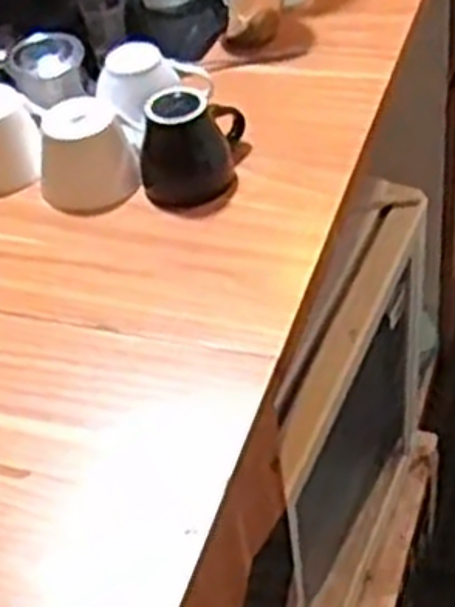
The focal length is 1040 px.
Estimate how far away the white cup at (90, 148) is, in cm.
89.4
